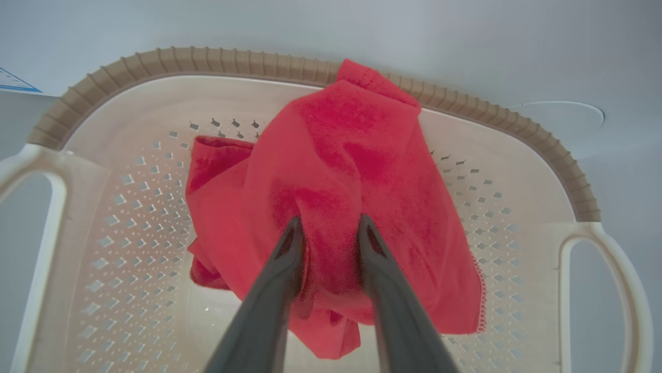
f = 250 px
[request] Give the depth of point (x=264, y=14) relative to the camera. (in cm)
[reply] 11.6 centimeters
[request] From the camera, how far is point (x=563, y=19) (cm)?
[reply] 10.2 centimeters
[request] How far away from the viewer does point (x=162, y=33) sit (cm)?
[reply] 13.3 centimeters
[request] dist point (x=356, y=46) to point (x=605, y=62) (cm)?
[reply] 13.2 centimeters
[request] What distance separates point (x=379, y=15) from the camera (cm)?
[reply] 11.2 centimeters
[request] How far does the camera sit from point (x=605, y=62) (cm)?
[reply] 12.4 centimeters
[request] What's the camera's distance to point (x=315, y=13) (cm)?
[reply] 11.3 centimeters
